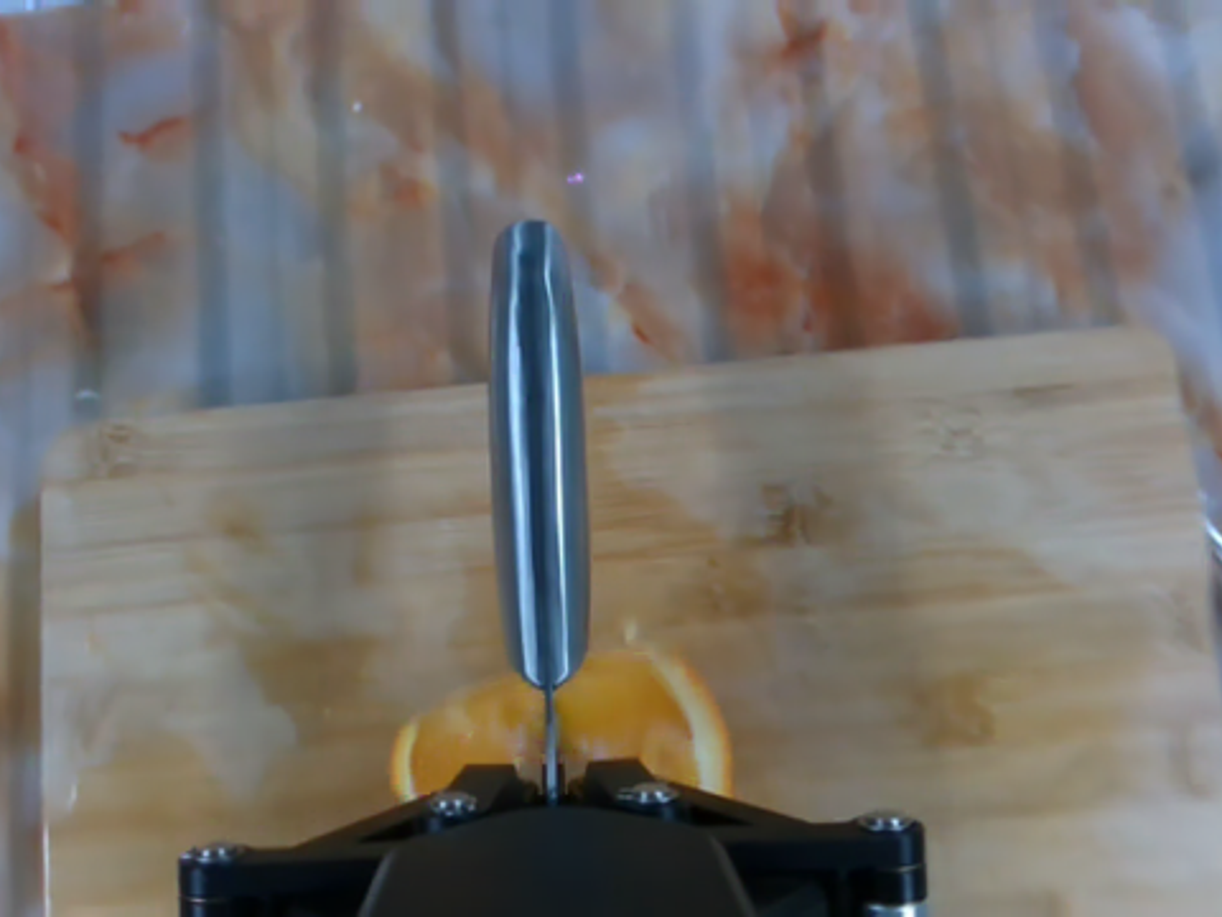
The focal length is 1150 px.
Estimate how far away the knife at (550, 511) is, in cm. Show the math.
Real size ≈ 1.3 cm
Edges: (495, 514), (586, 510)
Size in pixels = sqrt((586 - 495)^2 + (514 - 510)^2) = 91 px
Depth = focal length * real size / size in pixels = 1150 * 1.3 / 91 = 16.4 cm
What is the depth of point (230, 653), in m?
0.327
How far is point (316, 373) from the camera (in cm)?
36.0
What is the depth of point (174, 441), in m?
0.340
